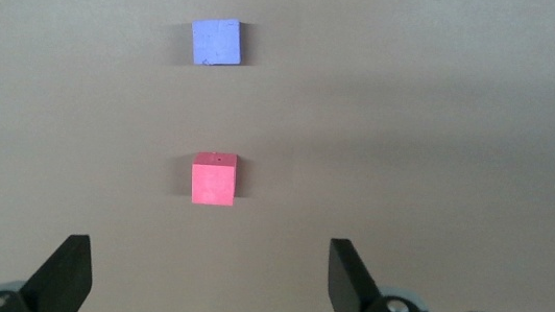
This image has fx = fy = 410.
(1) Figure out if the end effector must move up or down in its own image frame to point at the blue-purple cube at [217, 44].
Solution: It has to go up to point at the blue-purple cube at [217, 44].
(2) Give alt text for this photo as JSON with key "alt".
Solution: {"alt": "A blue cube and a pink cube on a plain grey-beige surface, with two black gripper fingers at the bottom edge"}
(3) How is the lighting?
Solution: Soft and fairly dim
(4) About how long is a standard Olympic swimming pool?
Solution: An Olympic swimming pool is 50 metres long.
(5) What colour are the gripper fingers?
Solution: Black
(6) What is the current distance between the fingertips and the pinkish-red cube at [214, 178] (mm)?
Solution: About 412 millimetres straight-line.
